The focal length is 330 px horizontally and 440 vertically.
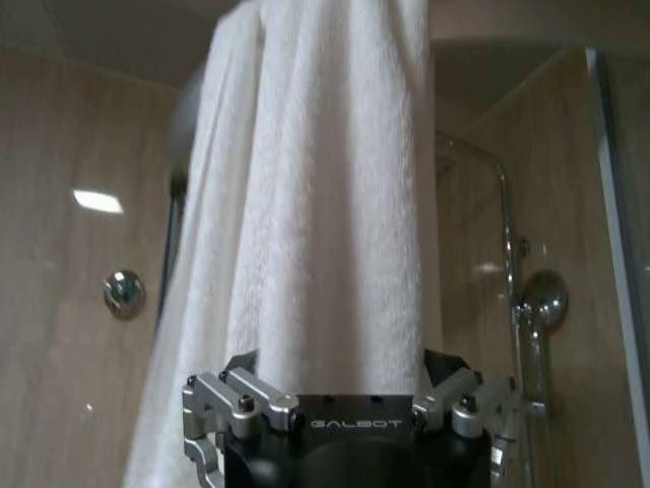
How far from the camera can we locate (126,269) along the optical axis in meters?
0.782

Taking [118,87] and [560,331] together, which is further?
[118,87]

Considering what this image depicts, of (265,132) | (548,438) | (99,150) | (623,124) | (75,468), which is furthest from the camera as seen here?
(99,150)

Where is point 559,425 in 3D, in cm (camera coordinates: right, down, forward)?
(43.0, 24.9, 61.3)

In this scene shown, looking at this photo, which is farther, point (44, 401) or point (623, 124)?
point (44, 401)

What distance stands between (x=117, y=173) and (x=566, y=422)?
1.059m

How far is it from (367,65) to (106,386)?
2.659 feet

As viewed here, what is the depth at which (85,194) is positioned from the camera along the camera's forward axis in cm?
78.6

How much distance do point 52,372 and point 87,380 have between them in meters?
0.071

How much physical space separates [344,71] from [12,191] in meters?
0.898

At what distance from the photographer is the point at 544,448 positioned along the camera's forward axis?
62.4 cm

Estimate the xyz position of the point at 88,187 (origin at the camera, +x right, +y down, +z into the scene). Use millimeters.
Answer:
(-584, -110, 791)

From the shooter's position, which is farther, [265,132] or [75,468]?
[75,468]

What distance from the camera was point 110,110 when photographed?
82.9 cm

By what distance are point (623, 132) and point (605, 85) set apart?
5.4 cm

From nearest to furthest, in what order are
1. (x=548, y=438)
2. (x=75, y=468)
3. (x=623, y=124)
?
(x=623, y=124), (x=548, y=438), (x=75, y=468)

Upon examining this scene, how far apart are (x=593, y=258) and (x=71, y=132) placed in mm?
1148

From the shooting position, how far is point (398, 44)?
23.0 cm

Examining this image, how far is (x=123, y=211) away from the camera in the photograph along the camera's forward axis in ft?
2.629

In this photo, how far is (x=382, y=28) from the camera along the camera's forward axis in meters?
0.228

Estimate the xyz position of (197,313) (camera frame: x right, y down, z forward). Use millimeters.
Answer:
(-99, 37, 245)

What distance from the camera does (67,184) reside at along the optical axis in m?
0.780

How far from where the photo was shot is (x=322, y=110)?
22.7 cm
